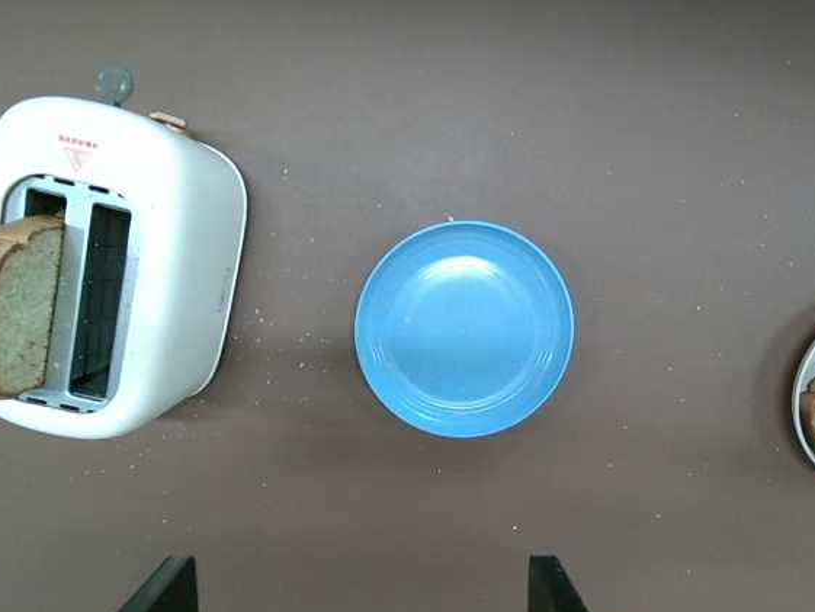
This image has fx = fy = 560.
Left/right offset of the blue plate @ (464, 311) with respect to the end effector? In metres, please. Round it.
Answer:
0.07 metres to the right.
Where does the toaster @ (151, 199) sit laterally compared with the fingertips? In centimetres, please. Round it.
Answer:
15 centimetres to the left.
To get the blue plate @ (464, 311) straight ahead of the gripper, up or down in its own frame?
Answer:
Up.
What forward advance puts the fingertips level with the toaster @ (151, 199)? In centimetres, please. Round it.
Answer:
20 centimetres.
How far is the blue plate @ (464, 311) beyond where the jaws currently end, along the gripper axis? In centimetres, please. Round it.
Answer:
37 centimetres.
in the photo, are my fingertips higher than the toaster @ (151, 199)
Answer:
No.
